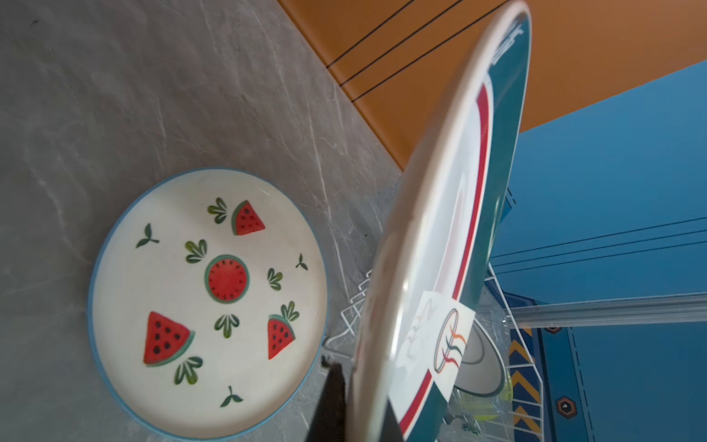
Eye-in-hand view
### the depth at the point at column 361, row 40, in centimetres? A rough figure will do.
Roughly 49 centimetres.

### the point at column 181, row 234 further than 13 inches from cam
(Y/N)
N.

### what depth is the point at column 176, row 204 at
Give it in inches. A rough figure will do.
Roughly 10 inches.

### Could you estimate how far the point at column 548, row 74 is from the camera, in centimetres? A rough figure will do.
Roughly 46 centimetres.

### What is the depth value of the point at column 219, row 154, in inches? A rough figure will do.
Roughly 13 inches.

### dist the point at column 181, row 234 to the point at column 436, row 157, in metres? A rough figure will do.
Roughly 0.25 metres.

